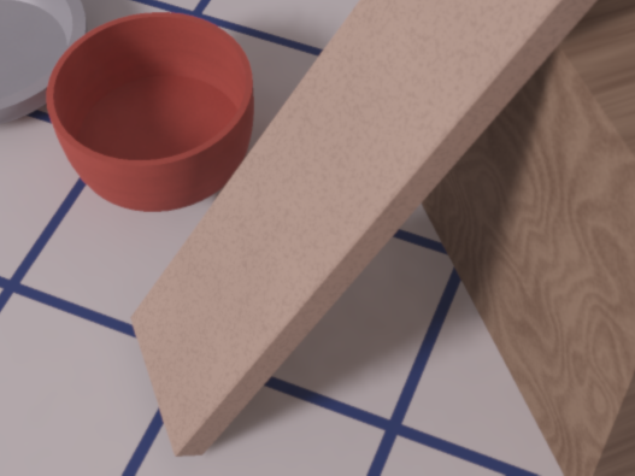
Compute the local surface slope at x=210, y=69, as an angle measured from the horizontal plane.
about 80 deg

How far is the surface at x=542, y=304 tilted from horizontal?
about 90 deg

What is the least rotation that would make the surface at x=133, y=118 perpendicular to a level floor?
about 90 deg

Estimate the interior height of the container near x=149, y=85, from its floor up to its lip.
about 2.4 cm

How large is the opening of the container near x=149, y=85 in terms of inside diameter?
about 5.6 cm

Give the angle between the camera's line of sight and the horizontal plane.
about 56 deg

